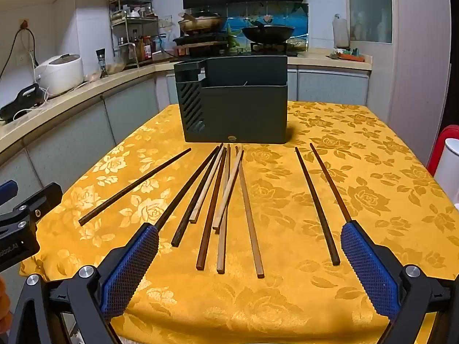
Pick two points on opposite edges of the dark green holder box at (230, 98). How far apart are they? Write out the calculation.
Physical span: about 16.9 cm
Edges: (230, 56), (230, 142)
Span in pixels = 142 - 56 = 86 px
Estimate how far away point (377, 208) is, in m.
0.260
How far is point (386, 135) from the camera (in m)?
0.452
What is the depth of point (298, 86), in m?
1.090
